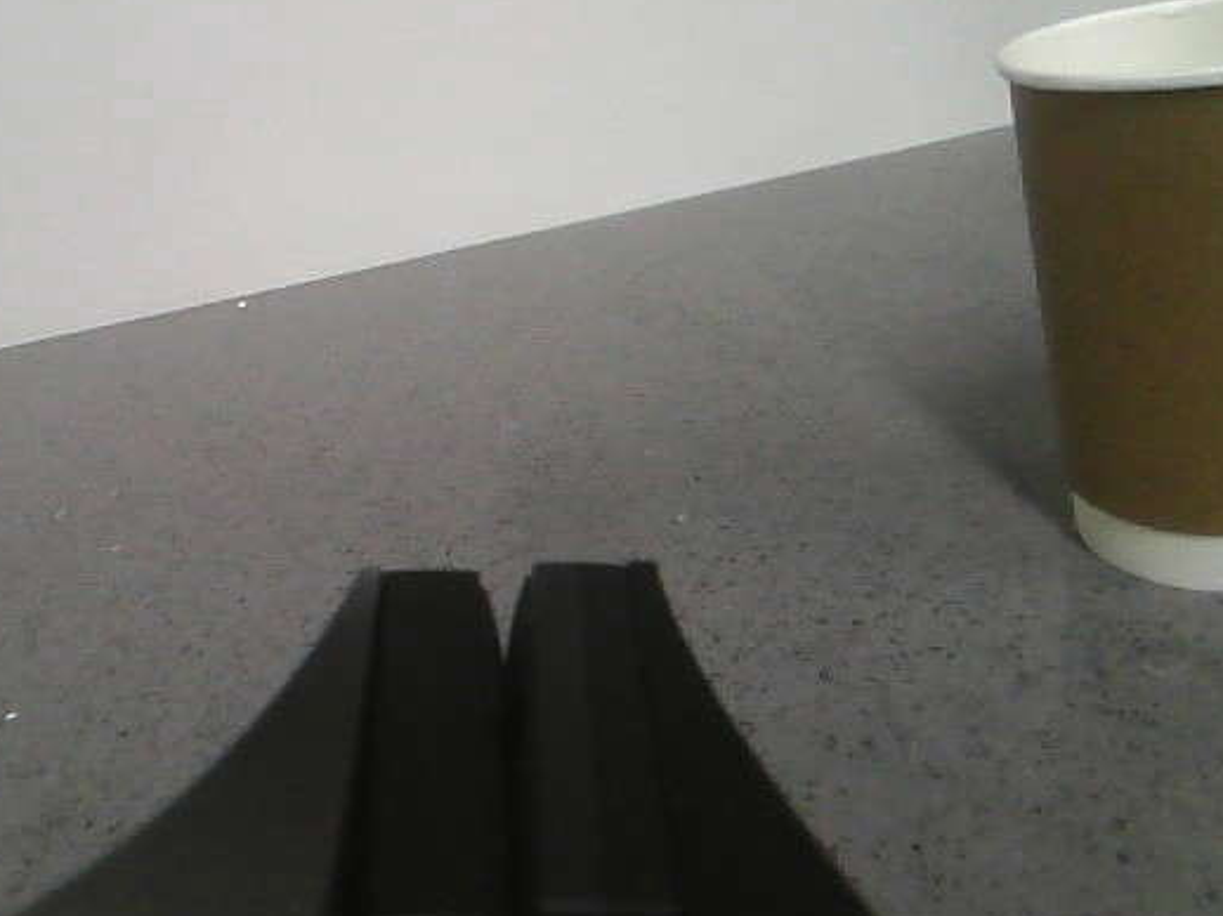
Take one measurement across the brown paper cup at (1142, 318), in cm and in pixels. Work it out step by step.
Real size ≈ 14.5 cm
Edge pixels: (1142, 8), (1142, 574)
Size in pixels = 574 - 8 = 566 px
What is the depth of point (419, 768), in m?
0.086
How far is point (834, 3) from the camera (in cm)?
69.1
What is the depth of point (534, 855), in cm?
7.5
